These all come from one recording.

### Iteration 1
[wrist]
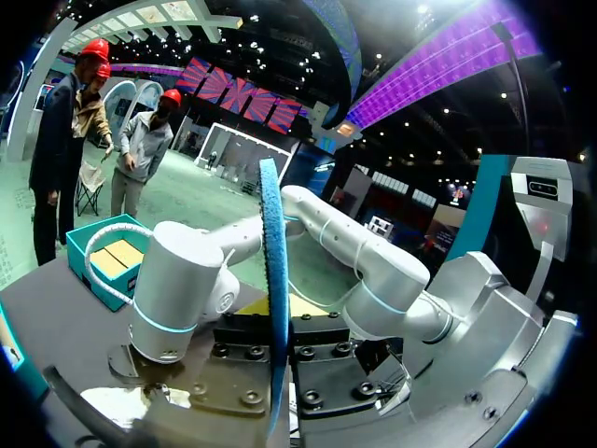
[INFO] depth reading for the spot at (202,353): 0.48 m
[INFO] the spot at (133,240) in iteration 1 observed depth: 0.70 m
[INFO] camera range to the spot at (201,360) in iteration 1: 0.45 m

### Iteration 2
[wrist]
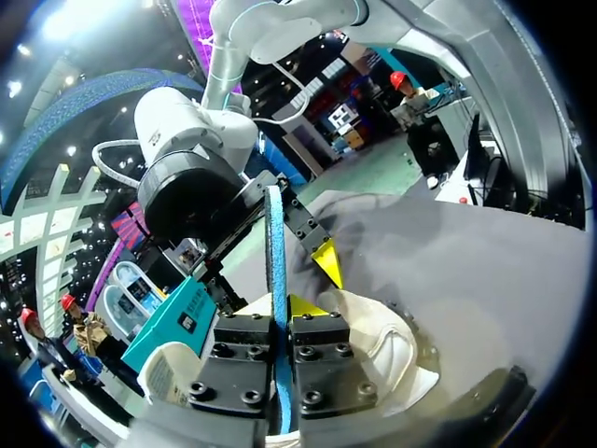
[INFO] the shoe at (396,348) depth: 0.08 m
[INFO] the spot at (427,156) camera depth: 1.35 m

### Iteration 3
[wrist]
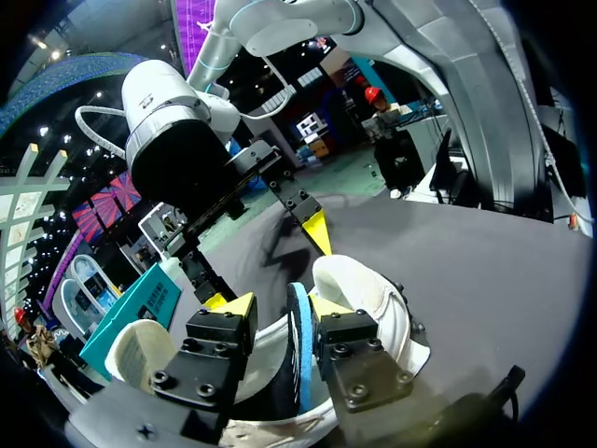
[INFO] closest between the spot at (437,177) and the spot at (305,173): The spot at (437,177)
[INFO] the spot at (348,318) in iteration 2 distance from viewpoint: 0.10 m
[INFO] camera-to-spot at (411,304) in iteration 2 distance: 0.17 m
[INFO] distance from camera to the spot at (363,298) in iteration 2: 0.11 m
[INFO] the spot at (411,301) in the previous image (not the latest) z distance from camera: 0.18 m
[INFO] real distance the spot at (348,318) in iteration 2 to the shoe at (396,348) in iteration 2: 0.04 m
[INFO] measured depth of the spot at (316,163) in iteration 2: 5.75 m
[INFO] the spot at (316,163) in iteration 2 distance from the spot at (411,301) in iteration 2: 5.92 m
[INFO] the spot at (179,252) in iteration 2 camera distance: 5.32 m
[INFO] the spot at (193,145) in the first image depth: 6.33 m
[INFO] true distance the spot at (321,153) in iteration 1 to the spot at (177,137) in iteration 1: 5.46 m
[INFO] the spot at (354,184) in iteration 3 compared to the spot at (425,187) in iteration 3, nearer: The spot at (425,187) in iteration 3
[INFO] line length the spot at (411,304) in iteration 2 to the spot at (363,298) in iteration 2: 0.11 m
